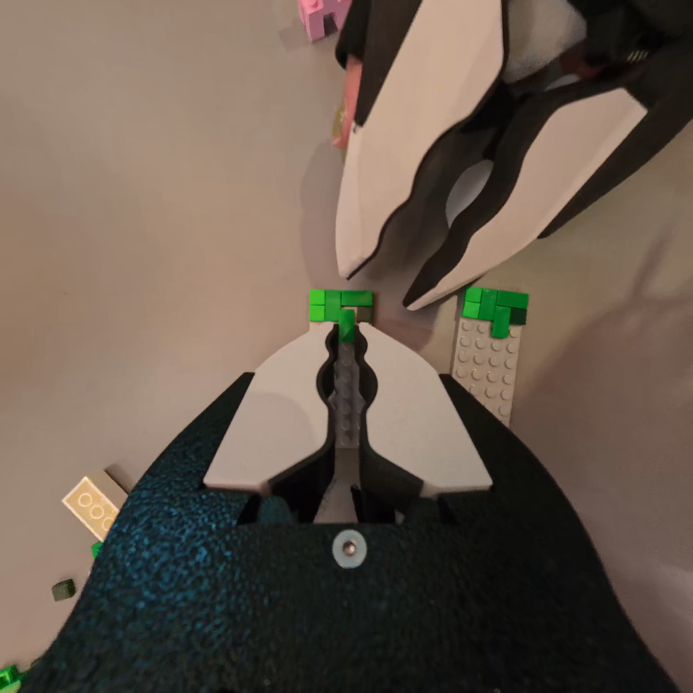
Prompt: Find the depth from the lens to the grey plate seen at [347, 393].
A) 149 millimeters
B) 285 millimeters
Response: A) 149 millimeters

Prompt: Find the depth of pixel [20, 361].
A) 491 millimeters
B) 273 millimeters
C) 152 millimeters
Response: C) 152 millimeters

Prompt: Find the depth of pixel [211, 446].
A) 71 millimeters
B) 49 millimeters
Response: A) 71 millimeters

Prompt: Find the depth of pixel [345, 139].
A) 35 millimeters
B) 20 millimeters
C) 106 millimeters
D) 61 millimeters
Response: C) 106 millimeters

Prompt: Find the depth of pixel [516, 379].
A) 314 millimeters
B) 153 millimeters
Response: B) 153 millimeters

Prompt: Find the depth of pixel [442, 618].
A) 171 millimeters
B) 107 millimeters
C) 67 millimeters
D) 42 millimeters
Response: D) 42 millimeters

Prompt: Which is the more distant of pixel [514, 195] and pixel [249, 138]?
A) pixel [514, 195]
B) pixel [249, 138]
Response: B) pixel [249, 138]

